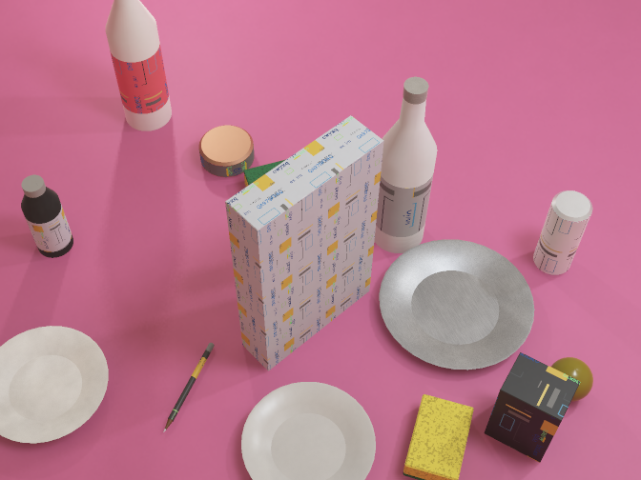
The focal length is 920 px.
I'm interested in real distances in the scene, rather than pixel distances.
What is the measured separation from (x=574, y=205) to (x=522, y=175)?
8.36 inches

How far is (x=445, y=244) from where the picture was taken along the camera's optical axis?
1.332 metres

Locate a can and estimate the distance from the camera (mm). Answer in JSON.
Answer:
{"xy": [226, 150], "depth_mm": 1409}

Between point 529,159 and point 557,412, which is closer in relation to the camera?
point 557,412

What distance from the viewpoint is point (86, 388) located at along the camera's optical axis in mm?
1200

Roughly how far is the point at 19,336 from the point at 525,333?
0.683m

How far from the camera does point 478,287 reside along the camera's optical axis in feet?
4.275

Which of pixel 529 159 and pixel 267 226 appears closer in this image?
pixel 267 226

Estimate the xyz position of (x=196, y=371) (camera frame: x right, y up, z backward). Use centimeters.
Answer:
(-16.5, -17.6, -121.5)

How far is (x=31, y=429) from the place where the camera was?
1.161m

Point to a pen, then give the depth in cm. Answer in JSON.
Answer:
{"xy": [189, 385], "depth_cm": 120.3}

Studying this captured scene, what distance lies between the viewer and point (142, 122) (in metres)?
1.463

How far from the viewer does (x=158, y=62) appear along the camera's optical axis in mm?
1391

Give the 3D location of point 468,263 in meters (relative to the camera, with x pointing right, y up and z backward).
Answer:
(0.212, -0.033, -1.321)

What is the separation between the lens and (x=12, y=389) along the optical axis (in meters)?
1.201

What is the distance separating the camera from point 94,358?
1217mm

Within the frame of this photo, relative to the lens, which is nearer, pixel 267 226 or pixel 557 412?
pixel 267 226

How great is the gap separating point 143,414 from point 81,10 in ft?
2.702

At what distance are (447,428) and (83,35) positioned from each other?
3.128 ft

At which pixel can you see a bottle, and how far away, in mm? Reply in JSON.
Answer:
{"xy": [405, 173], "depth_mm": 1196}

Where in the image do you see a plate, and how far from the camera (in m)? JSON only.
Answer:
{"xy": [308, 435], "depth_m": 1.168}
